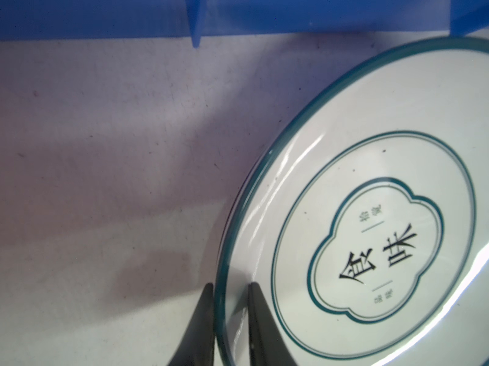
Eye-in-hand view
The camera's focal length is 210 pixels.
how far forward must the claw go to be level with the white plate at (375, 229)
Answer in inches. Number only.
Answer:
1.1
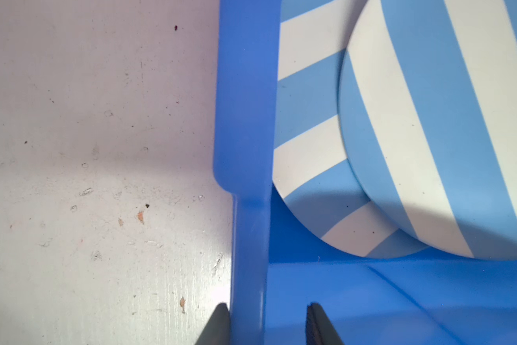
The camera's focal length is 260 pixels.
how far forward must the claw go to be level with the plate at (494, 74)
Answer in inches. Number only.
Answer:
3.9
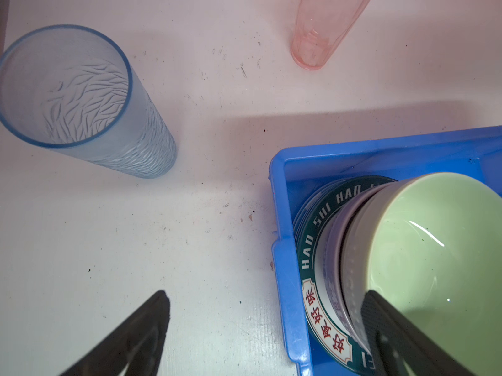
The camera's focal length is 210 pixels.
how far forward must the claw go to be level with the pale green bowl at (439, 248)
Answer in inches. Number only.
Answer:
3.6
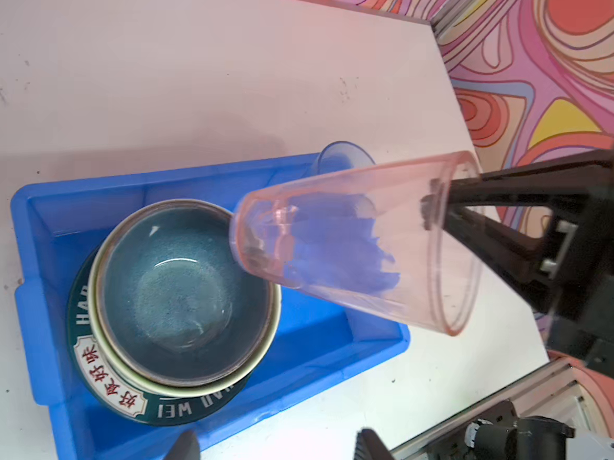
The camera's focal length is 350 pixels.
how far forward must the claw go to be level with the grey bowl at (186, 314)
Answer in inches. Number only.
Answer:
8.3
